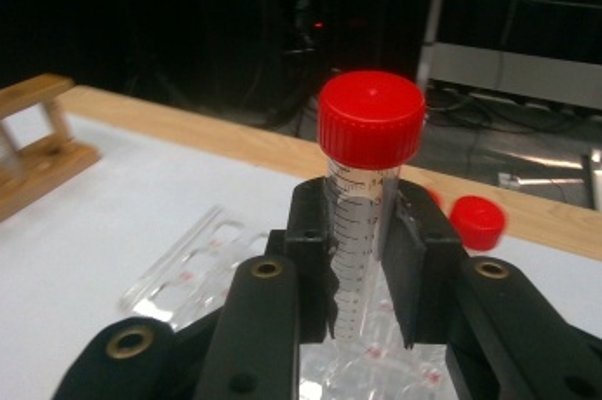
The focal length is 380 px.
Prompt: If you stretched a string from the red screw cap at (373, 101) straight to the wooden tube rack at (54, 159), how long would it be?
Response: 40.6 cm

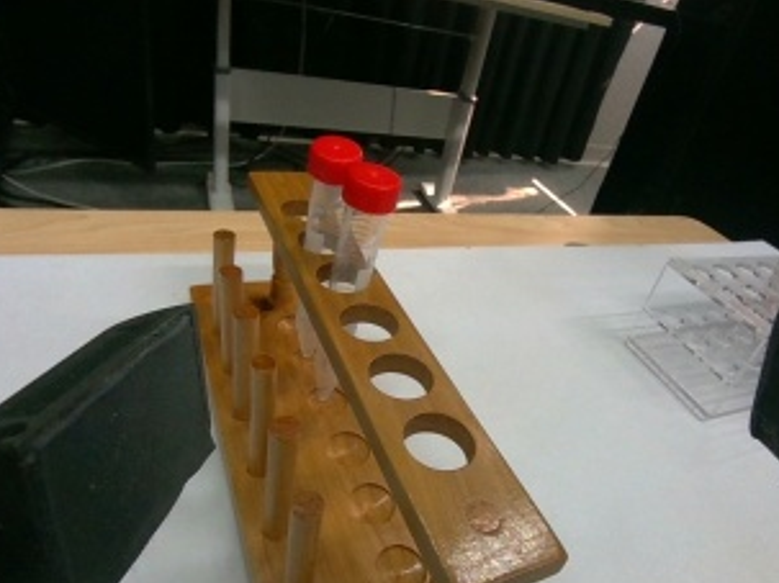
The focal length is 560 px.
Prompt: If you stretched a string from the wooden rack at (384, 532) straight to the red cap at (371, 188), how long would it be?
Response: 13.4 cm

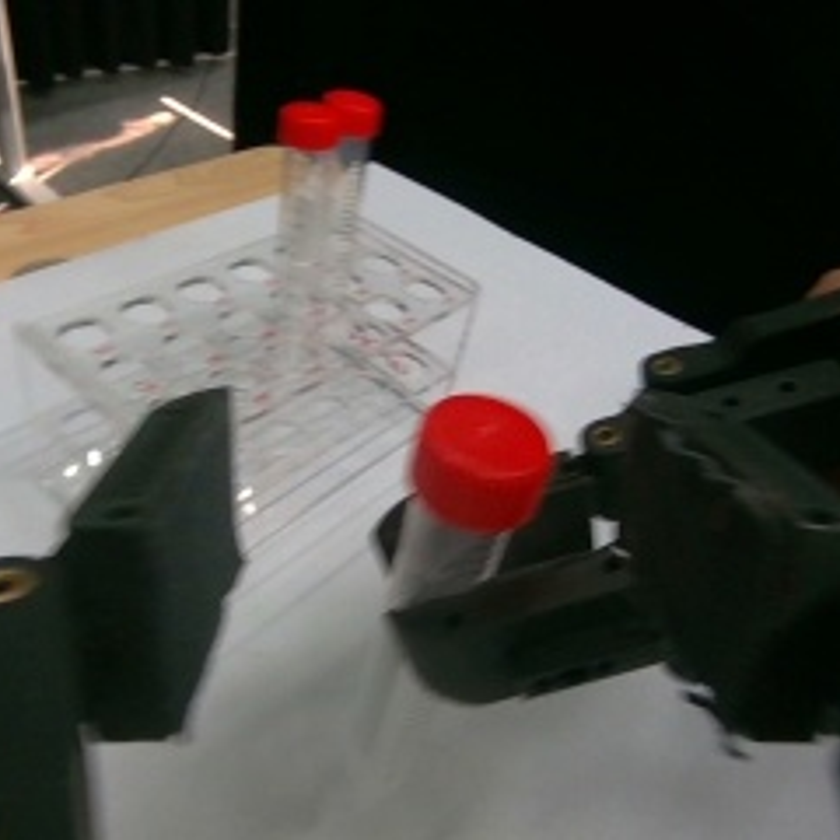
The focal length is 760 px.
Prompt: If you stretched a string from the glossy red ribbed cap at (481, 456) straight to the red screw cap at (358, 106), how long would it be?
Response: 21.2 cm

